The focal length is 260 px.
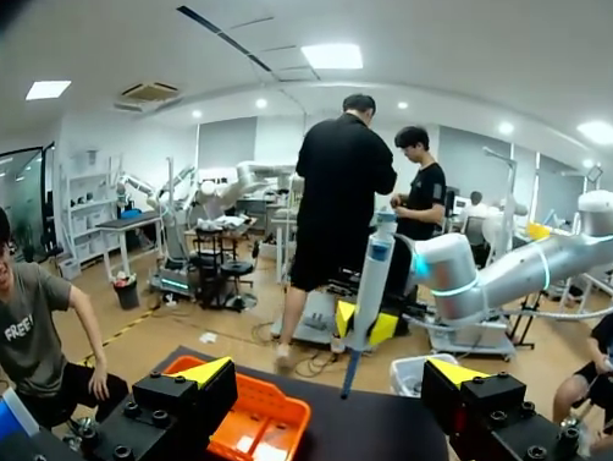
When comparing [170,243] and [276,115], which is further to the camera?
[276,115]

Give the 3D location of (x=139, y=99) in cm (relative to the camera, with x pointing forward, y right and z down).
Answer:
(312.8, -266.7, -218.2)

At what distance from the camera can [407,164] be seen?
179.54 inches

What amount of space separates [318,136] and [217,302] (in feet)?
5.972

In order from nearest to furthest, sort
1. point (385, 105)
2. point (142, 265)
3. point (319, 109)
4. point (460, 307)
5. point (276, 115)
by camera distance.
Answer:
point (460, 307) → point (142, 265) → point (385, 105) → point (319, 109) → point (276, 115)

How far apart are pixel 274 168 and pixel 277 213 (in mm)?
1282

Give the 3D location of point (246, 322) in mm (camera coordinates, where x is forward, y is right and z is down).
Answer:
(2087, -530, 772)

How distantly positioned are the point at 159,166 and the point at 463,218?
237.00 inches

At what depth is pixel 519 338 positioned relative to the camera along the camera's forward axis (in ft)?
5.442

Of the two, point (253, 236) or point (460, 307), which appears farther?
point (253, 236)

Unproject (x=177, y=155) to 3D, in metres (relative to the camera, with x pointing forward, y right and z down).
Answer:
(5.410, -3.025, -1.829)

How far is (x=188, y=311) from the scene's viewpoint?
2.180 metres

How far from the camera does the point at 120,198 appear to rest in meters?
2.256

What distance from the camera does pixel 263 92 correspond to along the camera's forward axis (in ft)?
11.745

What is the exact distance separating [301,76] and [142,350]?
355.7 cm

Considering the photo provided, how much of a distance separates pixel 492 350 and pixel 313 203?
175.8 centimetres

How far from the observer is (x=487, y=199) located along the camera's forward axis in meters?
4.235

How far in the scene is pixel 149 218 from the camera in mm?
2795

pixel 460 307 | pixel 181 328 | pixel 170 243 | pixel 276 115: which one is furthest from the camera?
pixel 276 115

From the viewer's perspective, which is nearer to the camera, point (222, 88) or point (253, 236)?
point (222, 88)

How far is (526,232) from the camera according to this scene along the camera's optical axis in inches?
133.81

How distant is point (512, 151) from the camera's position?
3.978 metres

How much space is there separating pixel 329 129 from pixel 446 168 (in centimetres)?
415.3
